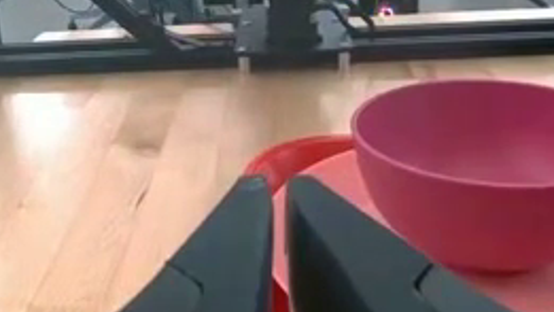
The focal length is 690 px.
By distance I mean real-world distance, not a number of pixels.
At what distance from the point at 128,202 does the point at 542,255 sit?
0.898 ft

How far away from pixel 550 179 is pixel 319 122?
0.756 feet

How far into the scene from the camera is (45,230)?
0.460 m

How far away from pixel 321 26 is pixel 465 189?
48.0 cm

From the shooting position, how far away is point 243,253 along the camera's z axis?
7.7 cm

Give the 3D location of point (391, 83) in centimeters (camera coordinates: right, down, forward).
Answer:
(11.1, -7.2, 68.7)

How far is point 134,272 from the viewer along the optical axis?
41.2 cm

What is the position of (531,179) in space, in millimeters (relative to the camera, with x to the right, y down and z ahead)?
(152, 13, 430)

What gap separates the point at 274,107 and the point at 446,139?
0.230 meters

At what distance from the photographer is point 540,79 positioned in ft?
2.220

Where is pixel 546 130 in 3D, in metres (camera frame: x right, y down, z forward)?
(0.163, -0.017, 0.436)

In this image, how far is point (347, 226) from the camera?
0.281 ft

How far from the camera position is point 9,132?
61.6 cm

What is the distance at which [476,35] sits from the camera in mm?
773

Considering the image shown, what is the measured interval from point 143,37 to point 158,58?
0.094 feet

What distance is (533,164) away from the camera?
1.419 ft

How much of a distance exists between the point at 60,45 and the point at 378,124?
0.498 meters

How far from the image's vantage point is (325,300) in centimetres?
8.1
